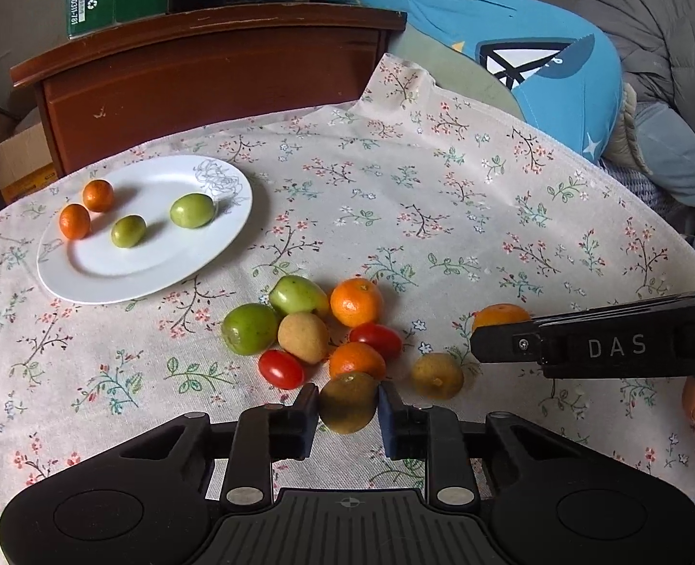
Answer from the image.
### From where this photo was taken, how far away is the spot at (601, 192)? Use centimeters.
28.5

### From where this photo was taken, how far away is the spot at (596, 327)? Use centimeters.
9.1

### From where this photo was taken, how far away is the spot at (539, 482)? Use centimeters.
5.6

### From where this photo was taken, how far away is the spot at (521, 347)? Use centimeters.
14.6

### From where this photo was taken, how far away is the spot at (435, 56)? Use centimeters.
39.1

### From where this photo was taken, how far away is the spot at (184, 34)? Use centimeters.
29.2

